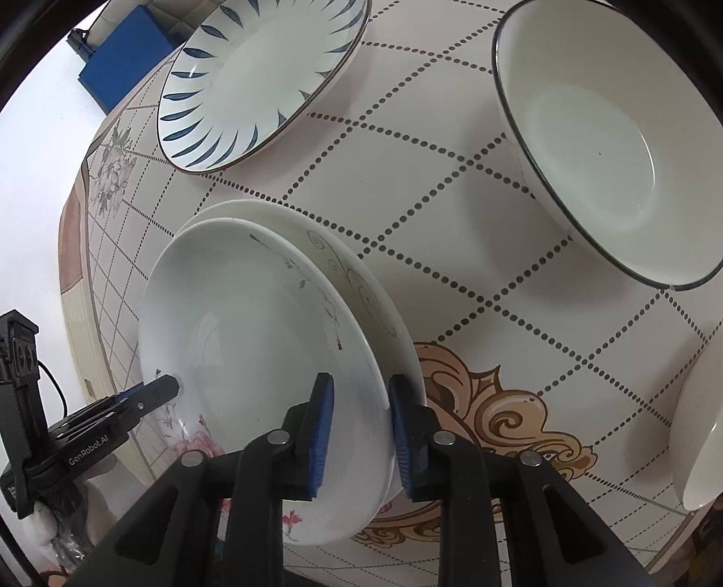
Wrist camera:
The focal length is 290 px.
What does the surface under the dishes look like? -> It is a light surface with a criss-cross pattern of dark dotted lines and a brown scroll design.
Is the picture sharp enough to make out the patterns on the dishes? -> Yes, fairly sharp
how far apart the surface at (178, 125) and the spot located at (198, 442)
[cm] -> 24.2 centimetres
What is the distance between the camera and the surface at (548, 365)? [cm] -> 11.6 centimetres
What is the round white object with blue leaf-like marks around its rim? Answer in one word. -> Plate
